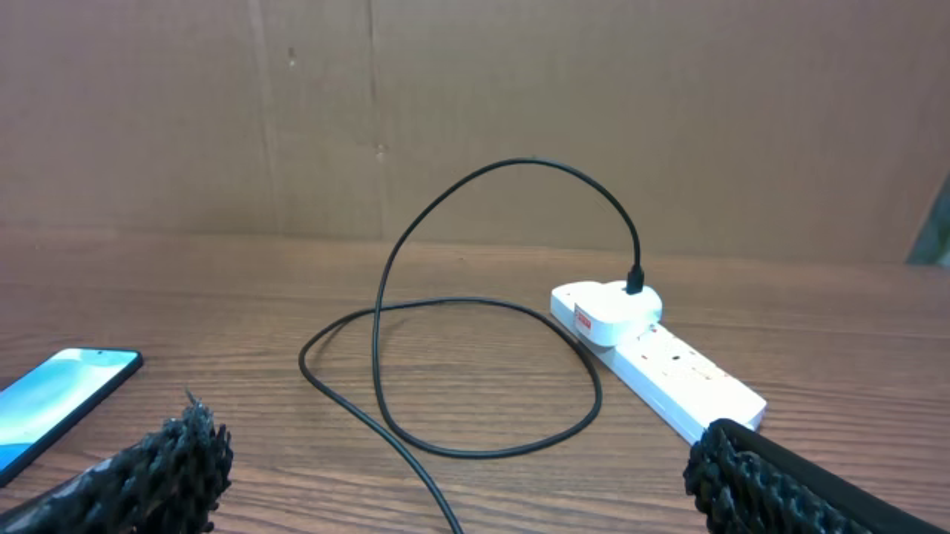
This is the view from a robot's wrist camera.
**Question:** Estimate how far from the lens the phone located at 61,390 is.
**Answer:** About 361 mm

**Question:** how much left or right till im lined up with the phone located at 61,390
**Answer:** 311 mm left

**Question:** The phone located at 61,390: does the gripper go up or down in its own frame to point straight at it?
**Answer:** Down

